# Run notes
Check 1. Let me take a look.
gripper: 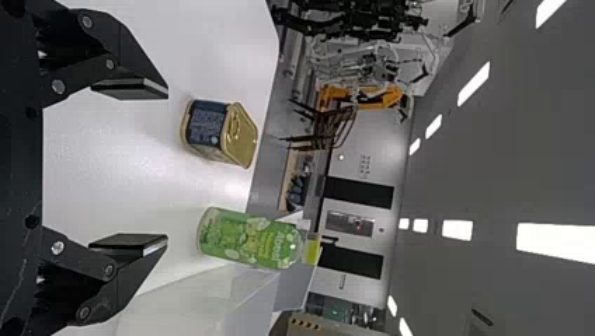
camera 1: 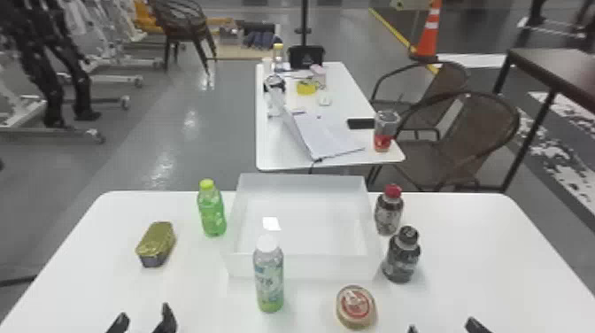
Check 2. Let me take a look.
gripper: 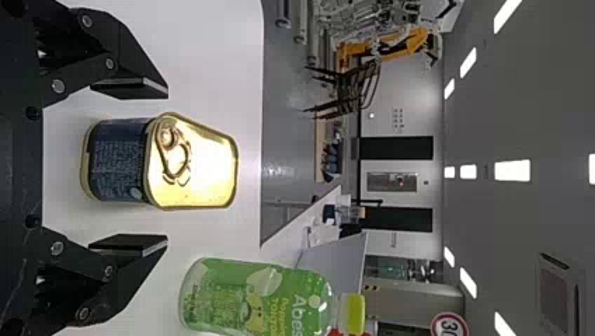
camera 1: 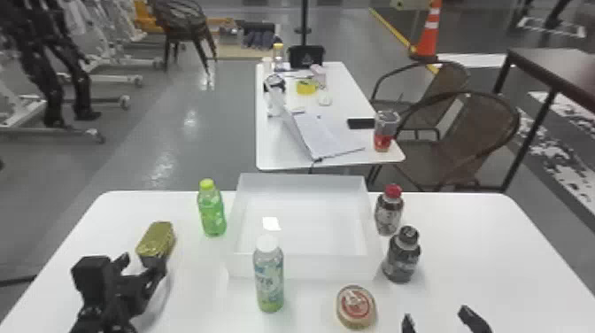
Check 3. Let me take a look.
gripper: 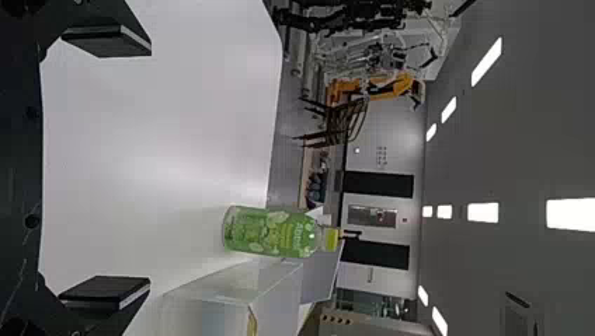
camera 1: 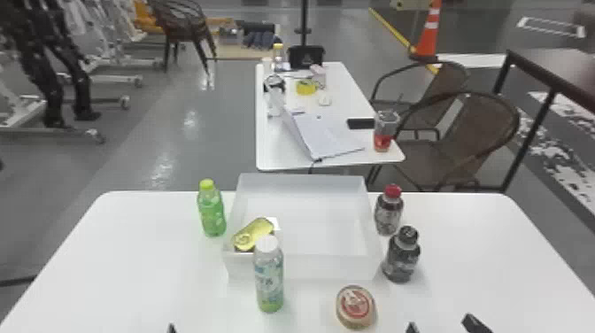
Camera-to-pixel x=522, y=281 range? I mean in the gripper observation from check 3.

around 3.34 m

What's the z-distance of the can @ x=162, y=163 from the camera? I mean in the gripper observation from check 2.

around 0.17 m

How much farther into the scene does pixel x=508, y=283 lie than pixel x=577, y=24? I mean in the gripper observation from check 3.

around 0.70 m

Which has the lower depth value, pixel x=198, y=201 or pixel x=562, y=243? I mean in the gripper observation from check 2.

pixel x=198, y=201

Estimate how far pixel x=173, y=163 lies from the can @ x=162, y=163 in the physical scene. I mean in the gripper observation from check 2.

around 0.01 m

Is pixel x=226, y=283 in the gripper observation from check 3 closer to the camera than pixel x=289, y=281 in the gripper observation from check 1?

yep

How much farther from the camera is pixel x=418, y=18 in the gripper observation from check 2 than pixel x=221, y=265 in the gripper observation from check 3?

2.85 m

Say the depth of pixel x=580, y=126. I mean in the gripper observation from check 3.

around 2.72 m

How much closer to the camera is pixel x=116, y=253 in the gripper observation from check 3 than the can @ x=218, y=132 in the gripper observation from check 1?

0.06 m

